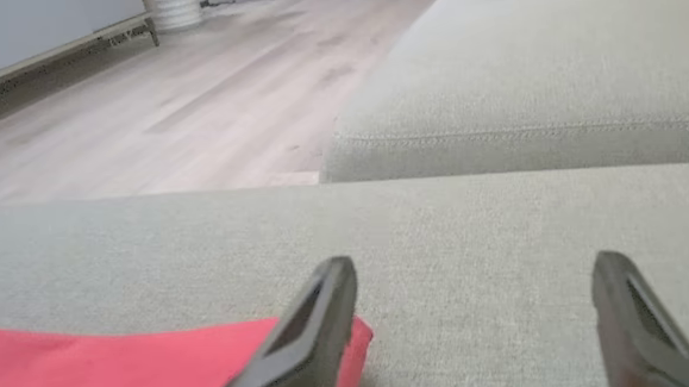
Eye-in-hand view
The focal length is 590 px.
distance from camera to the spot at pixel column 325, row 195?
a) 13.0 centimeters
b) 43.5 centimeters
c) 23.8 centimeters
b)

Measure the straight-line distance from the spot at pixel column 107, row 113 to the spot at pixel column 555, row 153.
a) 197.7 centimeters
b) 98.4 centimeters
a)

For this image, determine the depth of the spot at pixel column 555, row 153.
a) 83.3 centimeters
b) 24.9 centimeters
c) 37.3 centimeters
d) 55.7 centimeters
d)

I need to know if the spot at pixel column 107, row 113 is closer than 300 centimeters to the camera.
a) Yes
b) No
a)

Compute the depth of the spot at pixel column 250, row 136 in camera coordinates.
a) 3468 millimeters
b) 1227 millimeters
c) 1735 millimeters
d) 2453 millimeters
c)

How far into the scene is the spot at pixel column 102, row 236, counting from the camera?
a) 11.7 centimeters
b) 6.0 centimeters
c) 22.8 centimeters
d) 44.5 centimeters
d)

